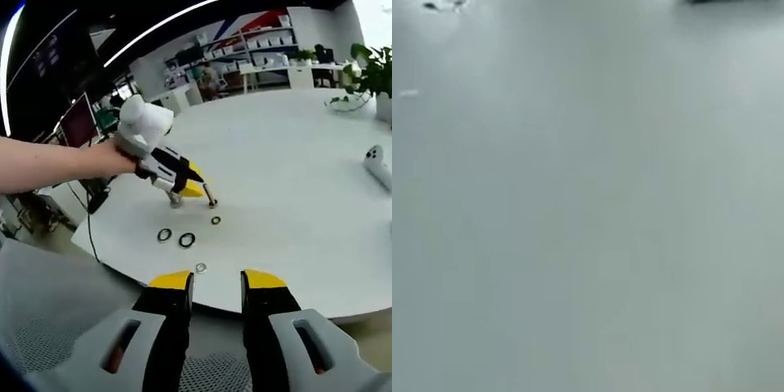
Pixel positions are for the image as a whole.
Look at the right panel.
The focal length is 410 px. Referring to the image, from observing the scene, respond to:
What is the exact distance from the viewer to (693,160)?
25.4 cm

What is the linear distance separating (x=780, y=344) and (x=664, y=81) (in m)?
0.22

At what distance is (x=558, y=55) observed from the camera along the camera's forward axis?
1.253ft

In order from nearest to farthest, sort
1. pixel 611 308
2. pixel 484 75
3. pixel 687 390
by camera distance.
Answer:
pixel 687 390 < pixel 611 308 < pixel 484 75

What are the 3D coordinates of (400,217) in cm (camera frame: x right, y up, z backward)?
(-15.5, -1.3, -31.4)

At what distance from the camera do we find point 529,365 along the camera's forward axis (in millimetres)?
206

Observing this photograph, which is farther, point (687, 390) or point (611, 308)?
point (611, 308)

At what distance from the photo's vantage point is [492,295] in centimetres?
24.0

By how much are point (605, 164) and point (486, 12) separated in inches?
14.98

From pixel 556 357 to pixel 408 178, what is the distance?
0.22 m

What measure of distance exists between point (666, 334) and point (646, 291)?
26 mm

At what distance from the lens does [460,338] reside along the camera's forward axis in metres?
0.23

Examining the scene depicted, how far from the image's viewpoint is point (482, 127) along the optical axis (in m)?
0.35

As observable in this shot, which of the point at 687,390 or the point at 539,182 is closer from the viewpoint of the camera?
the point at 687,390

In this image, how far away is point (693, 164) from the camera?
25.1 centimetres

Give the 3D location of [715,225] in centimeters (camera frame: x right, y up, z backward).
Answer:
(7.0, -1.6, -22.1)

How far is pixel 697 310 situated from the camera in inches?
7.65
